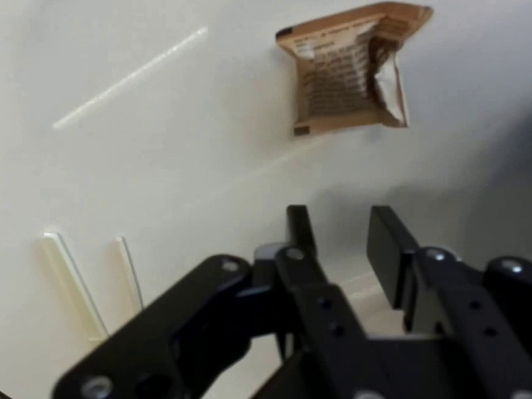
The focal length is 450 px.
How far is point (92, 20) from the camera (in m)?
0.174
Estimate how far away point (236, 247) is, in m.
0.238
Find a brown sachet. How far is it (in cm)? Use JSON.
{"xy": [341, 75], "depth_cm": 18.1}
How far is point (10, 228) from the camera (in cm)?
23.2
